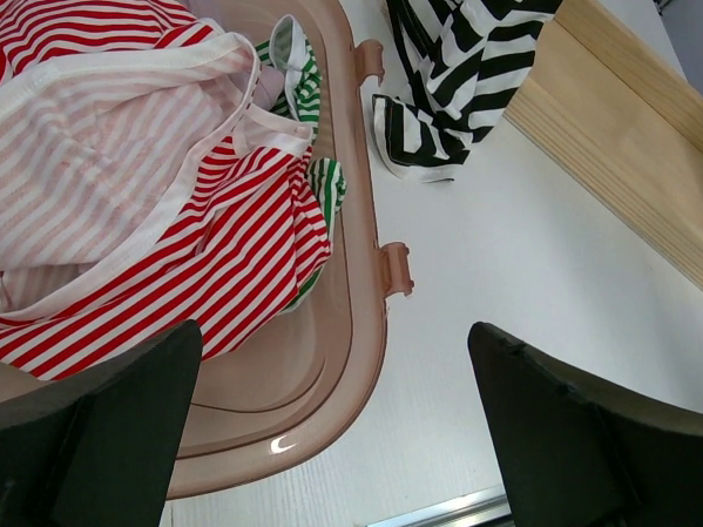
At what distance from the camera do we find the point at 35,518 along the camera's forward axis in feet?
0.221

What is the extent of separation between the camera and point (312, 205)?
32.7 centimetres

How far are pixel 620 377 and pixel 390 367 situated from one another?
278 millimetres

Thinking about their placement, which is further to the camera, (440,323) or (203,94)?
(440,323)

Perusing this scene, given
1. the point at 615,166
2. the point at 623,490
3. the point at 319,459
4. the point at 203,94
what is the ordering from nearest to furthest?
the point at 623,490 < the point at 203,94 < the point at 319,459 < the point at 615,166

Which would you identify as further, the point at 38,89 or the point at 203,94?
the point at 203,94

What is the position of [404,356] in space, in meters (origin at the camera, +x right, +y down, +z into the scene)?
(0.049, 0.086, 0.425)

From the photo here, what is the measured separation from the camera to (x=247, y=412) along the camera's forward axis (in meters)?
0.317

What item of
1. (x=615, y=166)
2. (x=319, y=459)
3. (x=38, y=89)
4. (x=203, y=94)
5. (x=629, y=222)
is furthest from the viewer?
(x=629, y=222)

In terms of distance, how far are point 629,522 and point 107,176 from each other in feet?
0.878

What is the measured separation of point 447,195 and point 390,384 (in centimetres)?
21.7

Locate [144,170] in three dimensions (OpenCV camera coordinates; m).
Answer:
(-0.116, -0.052, 0.256)

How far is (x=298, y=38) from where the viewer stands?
373 millimetres

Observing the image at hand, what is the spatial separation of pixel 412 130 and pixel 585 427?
0.418m

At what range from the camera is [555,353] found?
0.484 meters

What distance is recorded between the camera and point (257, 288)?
0.937 feet

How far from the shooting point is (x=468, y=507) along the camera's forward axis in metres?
0.400

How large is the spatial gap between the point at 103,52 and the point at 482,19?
0.303 metres

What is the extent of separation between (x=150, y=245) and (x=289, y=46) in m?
0.214

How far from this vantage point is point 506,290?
19.26 inches

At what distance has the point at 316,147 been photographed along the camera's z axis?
0.378 metres

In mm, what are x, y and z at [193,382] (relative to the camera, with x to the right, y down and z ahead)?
(-49, 37, 139)

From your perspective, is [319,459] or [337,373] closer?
[337,373]
